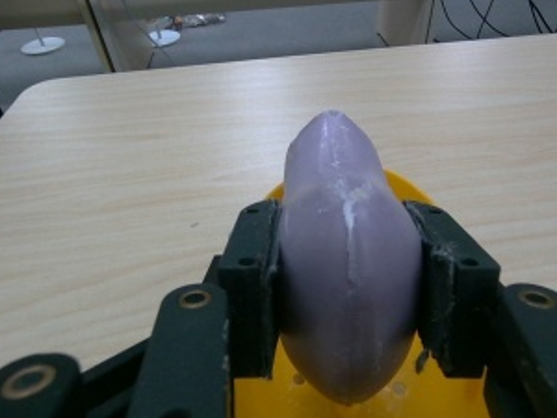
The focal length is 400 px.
Prompt: what is distance of the yellow dish located at [286, 394] to the camera
Response: Roughly 133 mm

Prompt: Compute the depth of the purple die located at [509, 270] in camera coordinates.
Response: I don't see the purple die anywhere in the frame.

Prompt: Let me know the depth of the spot at pixel [546, 394].
Response: Roughly 49 mm

